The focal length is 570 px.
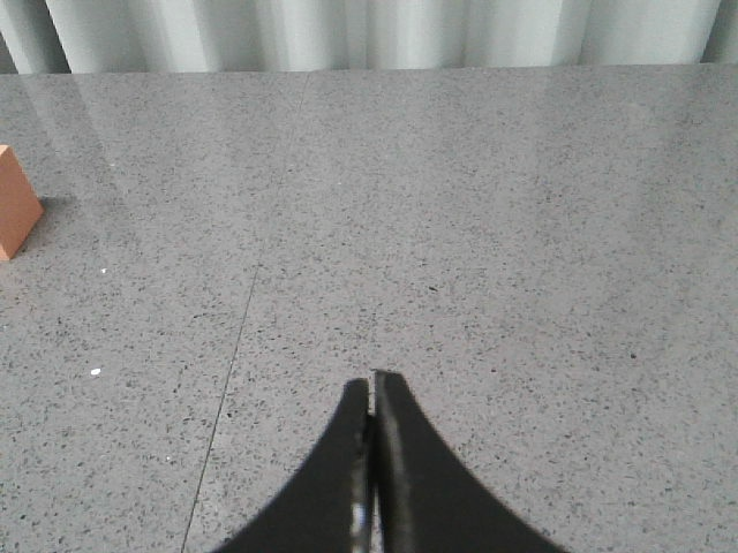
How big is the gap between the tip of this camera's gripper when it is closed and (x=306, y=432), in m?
0.199

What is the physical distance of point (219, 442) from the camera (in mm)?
301

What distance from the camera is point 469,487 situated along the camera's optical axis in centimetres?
7.4

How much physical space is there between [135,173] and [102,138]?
79 mm

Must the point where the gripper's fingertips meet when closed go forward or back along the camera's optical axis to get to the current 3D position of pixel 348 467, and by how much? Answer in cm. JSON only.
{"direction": "back", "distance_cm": 3.7}

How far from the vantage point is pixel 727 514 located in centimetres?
26.6

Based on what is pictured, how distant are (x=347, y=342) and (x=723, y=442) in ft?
0.679

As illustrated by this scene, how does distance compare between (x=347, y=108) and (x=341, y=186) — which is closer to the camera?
(x=341, y=186)

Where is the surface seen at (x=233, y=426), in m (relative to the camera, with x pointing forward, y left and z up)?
(0.307, 0.071, -0.088)

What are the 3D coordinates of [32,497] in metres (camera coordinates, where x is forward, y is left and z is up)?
(0.281, 0.163, -0.115)

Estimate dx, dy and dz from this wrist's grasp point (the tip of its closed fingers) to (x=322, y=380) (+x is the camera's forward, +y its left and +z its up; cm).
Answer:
(21.1, 2.8, -3.6)

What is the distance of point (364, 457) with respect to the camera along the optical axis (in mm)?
83

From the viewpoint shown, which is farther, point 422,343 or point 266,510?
point 422,343

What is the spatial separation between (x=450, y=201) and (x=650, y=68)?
0.339m

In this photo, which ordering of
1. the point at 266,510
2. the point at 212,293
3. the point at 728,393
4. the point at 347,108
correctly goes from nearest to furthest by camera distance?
1. the point at 266,510
2. the point at 728,393
3. the point at 212,293
4. the point at 347,108

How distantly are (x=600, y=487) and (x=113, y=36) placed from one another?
2.189ft

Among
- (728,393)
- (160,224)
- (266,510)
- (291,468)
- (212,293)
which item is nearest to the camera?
(266,510)

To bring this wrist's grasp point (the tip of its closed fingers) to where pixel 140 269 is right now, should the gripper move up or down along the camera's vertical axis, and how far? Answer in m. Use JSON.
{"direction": "up", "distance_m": 0.028}

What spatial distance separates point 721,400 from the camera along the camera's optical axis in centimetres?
31.2

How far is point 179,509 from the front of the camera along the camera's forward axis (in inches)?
10.83

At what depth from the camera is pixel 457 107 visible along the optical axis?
570mm

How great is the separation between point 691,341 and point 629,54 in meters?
0.427

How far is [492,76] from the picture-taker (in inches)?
24.42

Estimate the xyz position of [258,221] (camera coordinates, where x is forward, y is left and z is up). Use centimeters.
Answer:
(44.0, 8.3, 3.2)

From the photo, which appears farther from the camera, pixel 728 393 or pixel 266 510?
pixel 728 393

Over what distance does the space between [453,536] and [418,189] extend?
16.34 inches

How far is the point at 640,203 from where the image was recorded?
1.463 ft
